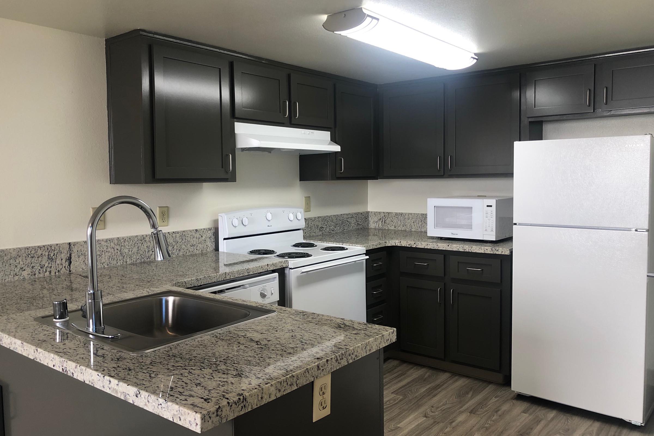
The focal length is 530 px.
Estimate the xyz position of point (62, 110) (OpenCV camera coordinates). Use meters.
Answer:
(-1.30, -0.53, 2.59)

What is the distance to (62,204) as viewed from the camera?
2.59m

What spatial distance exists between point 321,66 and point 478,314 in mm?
1893

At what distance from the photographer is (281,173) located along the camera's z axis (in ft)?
12.4

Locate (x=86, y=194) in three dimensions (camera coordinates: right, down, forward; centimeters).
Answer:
(-123, -12, 268)

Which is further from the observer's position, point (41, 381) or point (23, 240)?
point (23, 240)

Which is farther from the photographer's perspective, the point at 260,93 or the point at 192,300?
the point at 260,93

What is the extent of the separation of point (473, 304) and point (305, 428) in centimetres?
232

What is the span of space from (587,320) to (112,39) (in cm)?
288

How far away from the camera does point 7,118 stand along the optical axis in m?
2.39

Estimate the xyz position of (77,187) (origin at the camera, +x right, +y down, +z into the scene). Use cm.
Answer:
(-125, -16, 264)

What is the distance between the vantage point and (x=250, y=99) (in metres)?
3.09

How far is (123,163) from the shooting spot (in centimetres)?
269

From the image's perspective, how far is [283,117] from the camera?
3285mm

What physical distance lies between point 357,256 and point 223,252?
0.85m

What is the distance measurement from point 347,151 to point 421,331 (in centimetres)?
138

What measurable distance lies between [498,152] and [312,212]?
4.67 ft

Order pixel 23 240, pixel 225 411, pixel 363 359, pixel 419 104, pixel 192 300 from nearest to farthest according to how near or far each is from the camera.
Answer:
pixel 225 411 < pixel 363 359 < pixel 192 300 < pixel 23 240 < pixel 419 104

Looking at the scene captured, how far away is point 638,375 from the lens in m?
2.67

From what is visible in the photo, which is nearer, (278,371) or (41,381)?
(278,371)

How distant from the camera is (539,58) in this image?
10.7ft

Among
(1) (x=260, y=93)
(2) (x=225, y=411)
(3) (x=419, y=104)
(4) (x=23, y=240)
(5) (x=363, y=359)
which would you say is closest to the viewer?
(2) (x=225, y=411)

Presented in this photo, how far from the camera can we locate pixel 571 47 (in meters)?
3.00
